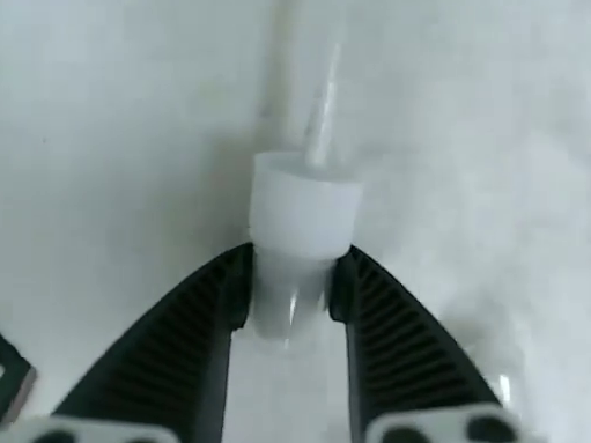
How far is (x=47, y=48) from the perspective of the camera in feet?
0.441

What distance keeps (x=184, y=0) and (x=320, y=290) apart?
8.0 cm

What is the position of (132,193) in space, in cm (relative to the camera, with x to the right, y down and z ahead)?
(-4.3, -0.7, 14.1)

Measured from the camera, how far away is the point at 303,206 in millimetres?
123

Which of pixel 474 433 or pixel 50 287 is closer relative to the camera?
pixel 474 433

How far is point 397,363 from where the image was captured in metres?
0.096

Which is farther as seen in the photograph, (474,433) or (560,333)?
(560,333)

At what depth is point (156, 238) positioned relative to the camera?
0.143m

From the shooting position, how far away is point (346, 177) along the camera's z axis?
0.126 meters

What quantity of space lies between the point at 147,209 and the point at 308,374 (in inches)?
2.53

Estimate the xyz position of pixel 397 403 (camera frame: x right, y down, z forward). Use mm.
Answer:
(17, 31, 88)

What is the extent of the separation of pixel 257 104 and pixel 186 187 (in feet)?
0.096

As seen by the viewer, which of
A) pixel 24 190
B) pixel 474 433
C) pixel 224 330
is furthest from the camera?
pixel 24 190

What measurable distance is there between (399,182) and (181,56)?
64 millimetres

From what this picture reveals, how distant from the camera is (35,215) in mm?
144

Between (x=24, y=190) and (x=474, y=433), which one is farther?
(x=24, y=190)

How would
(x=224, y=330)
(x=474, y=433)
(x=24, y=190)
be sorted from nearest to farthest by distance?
(x=474, y=433) → (x=224, y=330) → (x=24, y=190)

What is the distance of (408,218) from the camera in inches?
5.39

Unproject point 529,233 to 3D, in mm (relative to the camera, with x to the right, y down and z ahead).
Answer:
(62, 3, 135)

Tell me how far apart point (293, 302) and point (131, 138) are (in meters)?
0.060

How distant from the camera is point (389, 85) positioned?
0.426ft

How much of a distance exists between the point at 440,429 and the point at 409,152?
7.4 centimetres

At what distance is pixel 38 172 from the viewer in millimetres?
142
